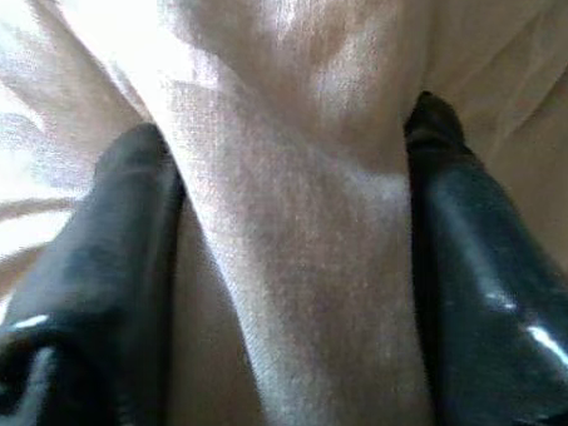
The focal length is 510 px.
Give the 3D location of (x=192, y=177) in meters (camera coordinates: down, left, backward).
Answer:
(-0.004, 0.011, -0.061)

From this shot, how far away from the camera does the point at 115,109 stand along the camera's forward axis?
87 millimetres

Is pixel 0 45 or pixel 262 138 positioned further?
pixel 0 45

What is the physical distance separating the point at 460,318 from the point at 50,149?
0.08m

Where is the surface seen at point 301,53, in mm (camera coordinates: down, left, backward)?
(-21, -2, -66)

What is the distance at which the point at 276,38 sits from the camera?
0.07 metres

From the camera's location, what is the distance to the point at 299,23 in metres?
0.07

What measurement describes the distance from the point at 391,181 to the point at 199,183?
0.02 metres

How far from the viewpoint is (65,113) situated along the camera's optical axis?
0.09 meters

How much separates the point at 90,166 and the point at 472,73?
0.07 metres

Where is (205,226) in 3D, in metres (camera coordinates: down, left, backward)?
(0.002, 0.009, -0.060)

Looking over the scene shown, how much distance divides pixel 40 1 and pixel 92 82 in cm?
1.5

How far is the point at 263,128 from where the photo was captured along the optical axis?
62 mm

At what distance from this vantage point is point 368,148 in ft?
0.21

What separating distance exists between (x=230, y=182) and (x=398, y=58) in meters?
0.03

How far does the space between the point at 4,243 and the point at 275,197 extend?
0.215ft

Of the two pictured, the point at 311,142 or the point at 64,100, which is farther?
the point at 64,100

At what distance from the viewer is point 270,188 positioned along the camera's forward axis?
0.06 m

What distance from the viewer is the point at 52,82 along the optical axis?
0.287ft

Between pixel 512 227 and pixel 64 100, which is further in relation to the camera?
pixel 64 100

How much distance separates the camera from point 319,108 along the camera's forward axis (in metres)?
0.07
